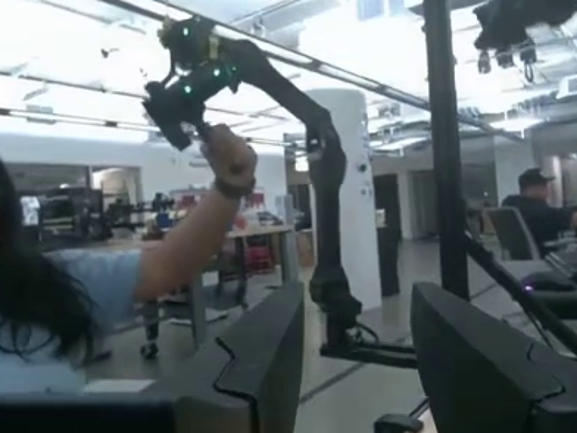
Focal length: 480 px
estimated depth of the surface at x=383, y=102: 16.4 feet.
farther item, the surface at x=358, y=13 vs the surface at x=539, y=280: The surface at x=358, y=13.
line length the surface at x=386, y=183 to the surface at x=518, y=145: 4.4 feet.
